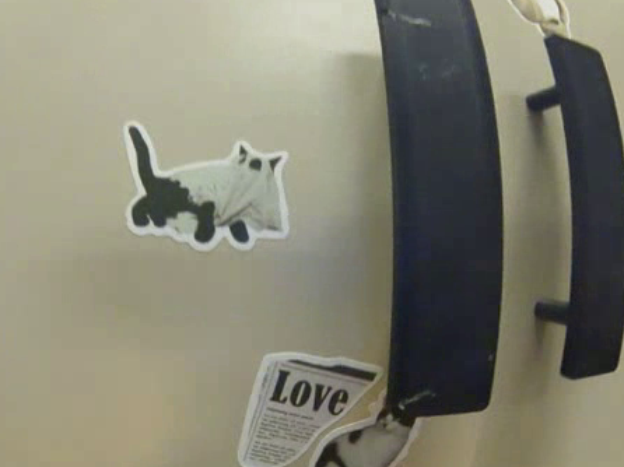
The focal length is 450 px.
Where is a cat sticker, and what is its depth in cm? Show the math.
Position in the image: (207, 192)
Opposite edges: (133, 181), (288, 207)
Apparent size = sqrt((288 - 133)^2 + (207 - 181)^2) = 157 px
Real size ≈ 5.3 cm
Depth = focal length * real size / apparent size = 450 * 5.3 / 157 = 15.2 cm
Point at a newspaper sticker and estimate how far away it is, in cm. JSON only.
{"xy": [295, 408], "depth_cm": 15.5}
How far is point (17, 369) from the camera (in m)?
0.15
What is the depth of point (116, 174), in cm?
14.2
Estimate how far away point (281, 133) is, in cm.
14.2
